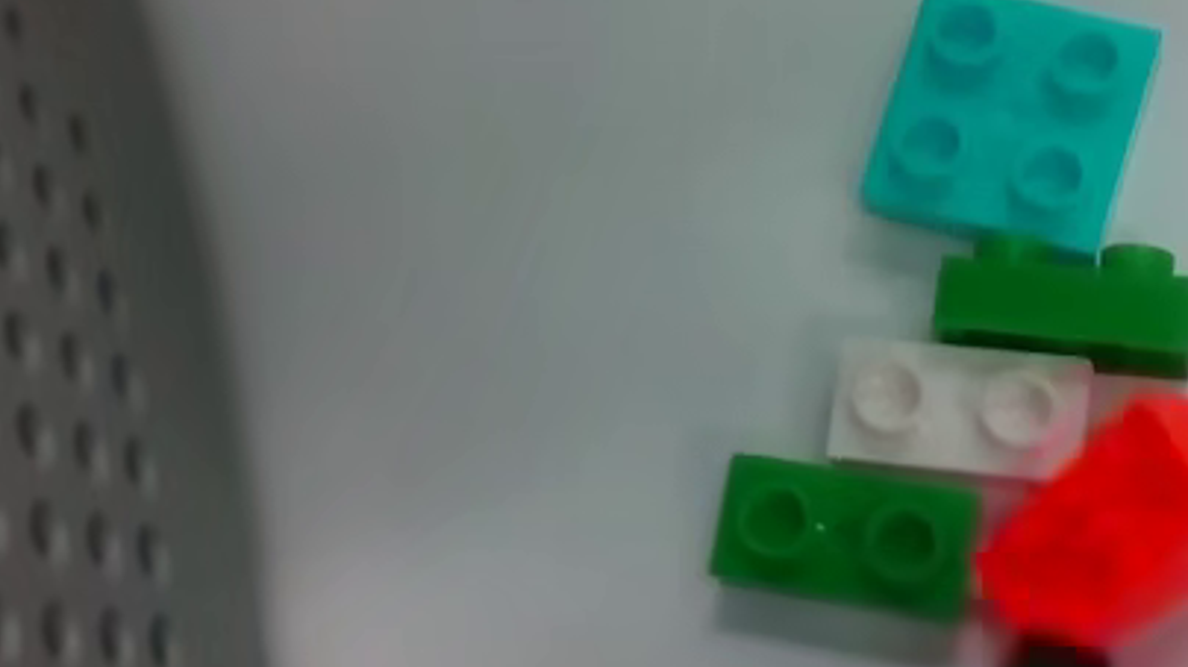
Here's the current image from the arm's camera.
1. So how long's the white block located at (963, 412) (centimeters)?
3.0
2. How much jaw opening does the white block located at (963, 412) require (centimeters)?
1.5
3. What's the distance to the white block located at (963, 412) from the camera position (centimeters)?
21.4
